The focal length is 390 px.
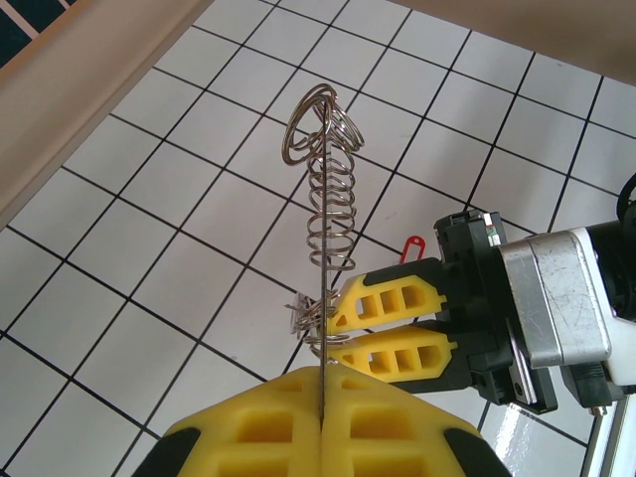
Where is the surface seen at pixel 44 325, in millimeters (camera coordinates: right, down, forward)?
(-310, 97, 444)

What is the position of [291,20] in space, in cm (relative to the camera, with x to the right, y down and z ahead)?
(-3.9, -35.2, 62.4)

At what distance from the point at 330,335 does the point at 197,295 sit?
29.4cm

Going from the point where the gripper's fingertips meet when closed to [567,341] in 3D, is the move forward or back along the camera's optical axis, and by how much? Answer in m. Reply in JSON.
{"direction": "forward", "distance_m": 0.027}

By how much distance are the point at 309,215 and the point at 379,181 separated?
0.10 metres

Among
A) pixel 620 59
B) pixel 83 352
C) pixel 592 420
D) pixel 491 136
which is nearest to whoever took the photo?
pixel 592 420

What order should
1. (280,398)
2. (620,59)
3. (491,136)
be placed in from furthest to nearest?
(620,59) > (491,136) > (280,398)

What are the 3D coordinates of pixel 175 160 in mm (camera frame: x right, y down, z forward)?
(-189, -108, 526)

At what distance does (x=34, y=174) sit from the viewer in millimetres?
524

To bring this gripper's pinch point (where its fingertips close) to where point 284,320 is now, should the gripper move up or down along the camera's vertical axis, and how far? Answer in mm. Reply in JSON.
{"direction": "down", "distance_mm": 55}

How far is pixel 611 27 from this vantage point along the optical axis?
22.08 inches

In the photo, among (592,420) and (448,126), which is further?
(448,126)

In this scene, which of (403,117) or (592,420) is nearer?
(592,420)

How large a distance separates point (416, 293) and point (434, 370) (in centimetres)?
3.6

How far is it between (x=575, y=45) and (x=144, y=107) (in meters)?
0.65

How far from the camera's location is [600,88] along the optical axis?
558 millimetres

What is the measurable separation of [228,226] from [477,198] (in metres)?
0.32

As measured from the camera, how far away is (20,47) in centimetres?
45.6

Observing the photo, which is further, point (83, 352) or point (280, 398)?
point (83, 352)

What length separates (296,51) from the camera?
598 mm

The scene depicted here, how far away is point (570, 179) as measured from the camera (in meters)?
0.50

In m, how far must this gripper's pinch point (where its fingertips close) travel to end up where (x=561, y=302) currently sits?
0.08

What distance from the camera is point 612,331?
0.389ft

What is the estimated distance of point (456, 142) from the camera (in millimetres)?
528

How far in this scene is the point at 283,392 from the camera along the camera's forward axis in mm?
77

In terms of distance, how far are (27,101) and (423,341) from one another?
55.7 cm

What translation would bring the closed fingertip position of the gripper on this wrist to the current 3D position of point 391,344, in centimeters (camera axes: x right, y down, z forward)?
(3.5, 1.6, 9.6)
